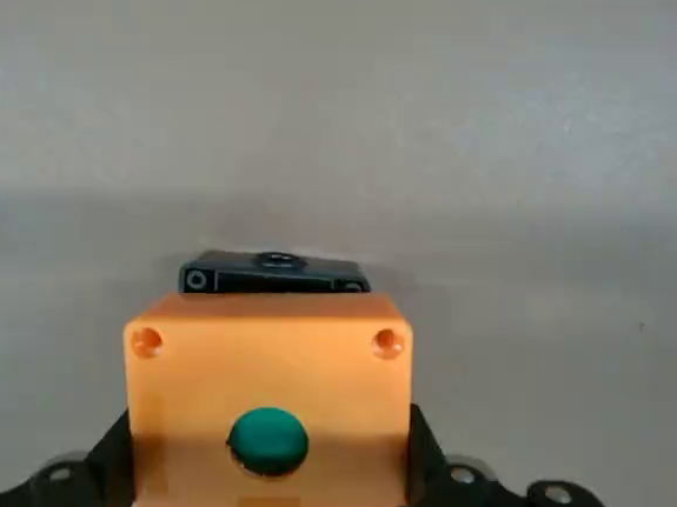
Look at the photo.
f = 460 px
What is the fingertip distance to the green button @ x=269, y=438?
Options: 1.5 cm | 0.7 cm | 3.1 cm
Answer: 3.1 cm
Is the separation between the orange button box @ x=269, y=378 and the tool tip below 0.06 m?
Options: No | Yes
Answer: Yes
